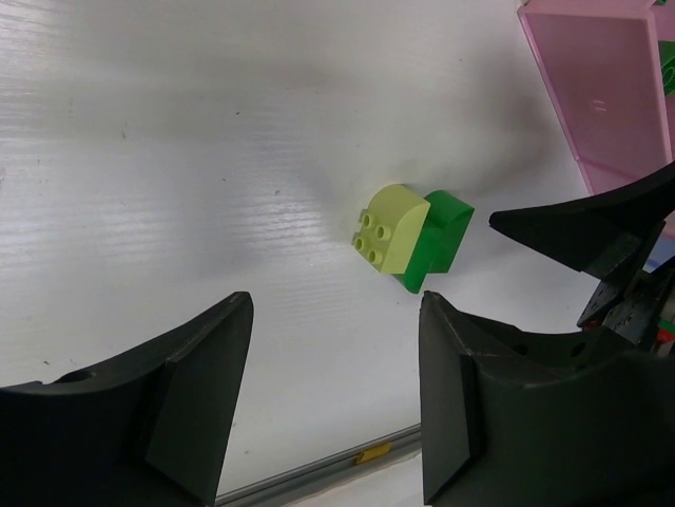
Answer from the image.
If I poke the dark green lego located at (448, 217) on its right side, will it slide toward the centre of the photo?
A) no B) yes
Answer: B
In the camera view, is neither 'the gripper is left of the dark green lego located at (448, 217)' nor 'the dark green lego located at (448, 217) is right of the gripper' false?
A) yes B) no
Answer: A
